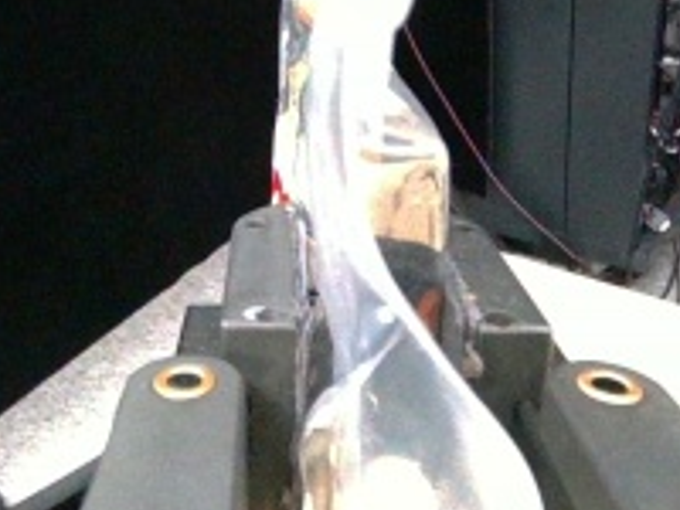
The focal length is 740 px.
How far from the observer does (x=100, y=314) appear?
41.92 inches

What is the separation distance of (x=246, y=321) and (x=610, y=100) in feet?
3.99

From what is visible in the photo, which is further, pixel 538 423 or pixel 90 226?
pixel 90 226

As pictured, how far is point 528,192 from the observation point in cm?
136.9

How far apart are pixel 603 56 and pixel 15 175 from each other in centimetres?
87.4

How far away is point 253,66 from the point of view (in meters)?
1.16

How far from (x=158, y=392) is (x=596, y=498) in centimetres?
4.0

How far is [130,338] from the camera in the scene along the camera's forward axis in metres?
1.06

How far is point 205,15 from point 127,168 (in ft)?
0.83

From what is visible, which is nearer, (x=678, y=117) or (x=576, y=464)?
(x=576, y=464)

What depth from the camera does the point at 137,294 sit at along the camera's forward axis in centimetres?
111.1

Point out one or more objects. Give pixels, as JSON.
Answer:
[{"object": "clear printed plastic bag", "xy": [358, 212]}]

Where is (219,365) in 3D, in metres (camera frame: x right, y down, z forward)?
(-0.013, 0.011, 0.076)

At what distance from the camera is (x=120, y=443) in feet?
0.21

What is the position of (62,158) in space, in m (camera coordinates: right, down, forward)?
(-0.365, -0.127, 0.940)

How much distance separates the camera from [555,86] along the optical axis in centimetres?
122.5

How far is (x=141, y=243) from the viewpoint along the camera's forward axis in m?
1.08

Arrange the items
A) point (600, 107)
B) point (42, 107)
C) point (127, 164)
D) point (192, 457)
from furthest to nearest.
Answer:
point (600, 107) > point (127, 164) > point (42, 107) > point (192, 457)
